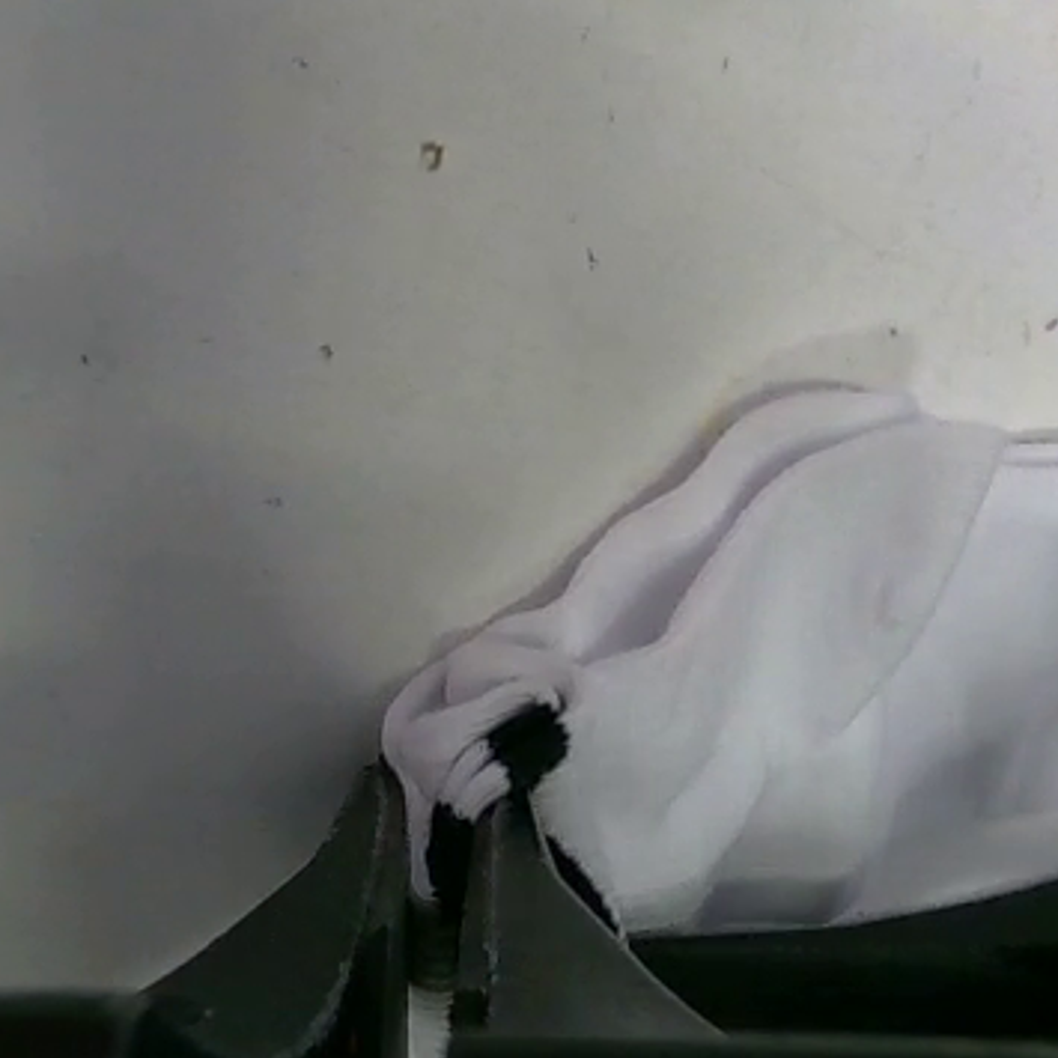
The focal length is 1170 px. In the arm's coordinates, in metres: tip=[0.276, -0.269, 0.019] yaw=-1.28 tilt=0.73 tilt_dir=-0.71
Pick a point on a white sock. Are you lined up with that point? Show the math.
White sock: pixel (955, 680)
Where the gripper would land if lowered vertically: (408, 757)
Gap right in the picture: about 0.111 m
Gap up in the picture: about -0.020 m (as if seen from straight overhead; perspective puts the point's pixel above the landing spot)
Picture right, in the arm's axes = (cos(yaw), sin(yaw)) = (cos(-1.28), sin(-1.28)) = (0.287, -0.958)
Picture up, in the arm's axes = (-sin(yaw), cos(yaw)) = (0.958, 0.287)
Move = gap right * picture right + gap up * picture up = 0.111 * (0.287, -0.958) + (-0.020) * (0.958, 0.287) = (0.013, -0.112) m
New position = tip + move = (0.276, -0.269) + (0.013, -0.112) = (0.289, -0.381) m
Distance to move = sqrt(0.013^2 + (-0.112)^2) = 0.113 m
Lined up (within 0.02 m)? 0.113 >= 0.02, so no
